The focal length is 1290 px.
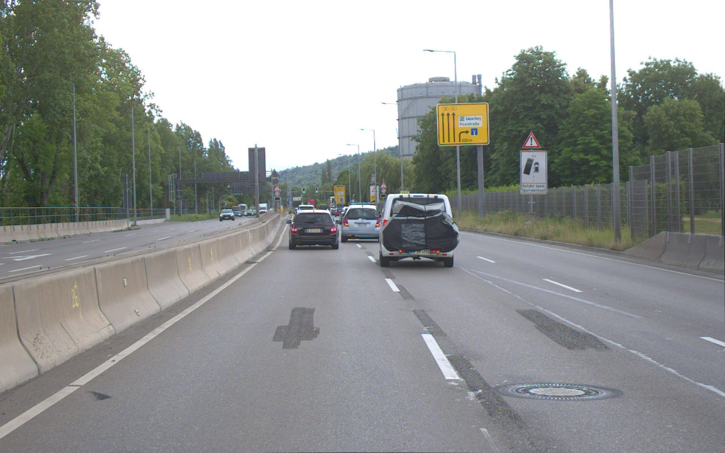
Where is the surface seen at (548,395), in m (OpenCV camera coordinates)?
(1.56, 1.43, 10.69)

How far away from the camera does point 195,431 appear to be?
347 inches

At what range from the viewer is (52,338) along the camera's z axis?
40.1 feet

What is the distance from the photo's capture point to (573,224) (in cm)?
5416

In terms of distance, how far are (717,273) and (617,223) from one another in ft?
58.7

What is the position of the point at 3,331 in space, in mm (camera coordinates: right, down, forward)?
(-2983, 909, 10837)

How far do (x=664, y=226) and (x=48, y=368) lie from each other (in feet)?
88.8

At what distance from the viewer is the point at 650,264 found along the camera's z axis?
33456 mm

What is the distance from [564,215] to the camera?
58.0 metres

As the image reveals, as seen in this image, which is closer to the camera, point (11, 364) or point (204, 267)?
point (11, 364)

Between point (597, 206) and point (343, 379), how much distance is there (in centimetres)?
4047

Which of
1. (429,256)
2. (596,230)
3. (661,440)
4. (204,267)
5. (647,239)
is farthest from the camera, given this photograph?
(596,230)

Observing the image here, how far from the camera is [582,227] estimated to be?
5209cm

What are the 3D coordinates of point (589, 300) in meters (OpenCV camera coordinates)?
(3.81, 1.30, 21.48)

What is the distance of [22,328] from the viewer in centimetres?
1131

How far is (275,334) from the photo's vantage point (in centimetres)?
1570

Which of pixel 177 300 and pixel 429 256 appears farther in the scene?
pixel 429 256

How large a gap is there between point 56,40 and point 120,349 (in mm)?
63640

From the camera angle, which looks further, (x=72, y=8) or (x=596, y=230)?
(x=72, y=8)

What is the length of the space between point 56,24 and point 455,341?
209ft

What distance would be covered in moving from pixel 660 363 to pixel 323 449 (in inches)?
227

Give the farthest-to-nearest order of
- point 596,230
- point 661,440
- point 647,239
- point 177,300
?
point 596,230 > point 647,239 > point 177,300 > point 661,440

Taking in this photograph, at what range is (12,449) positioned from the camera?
813cm
